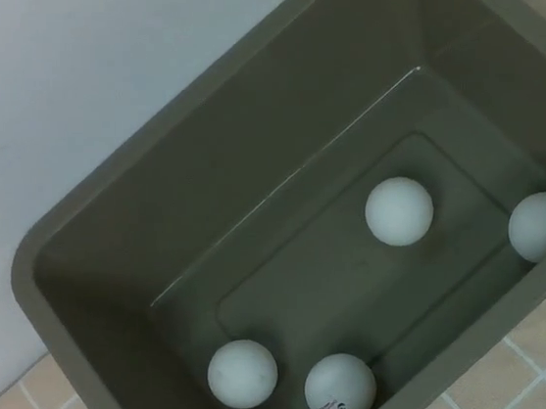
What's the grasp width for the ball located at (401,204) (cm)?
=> 3.9 cm
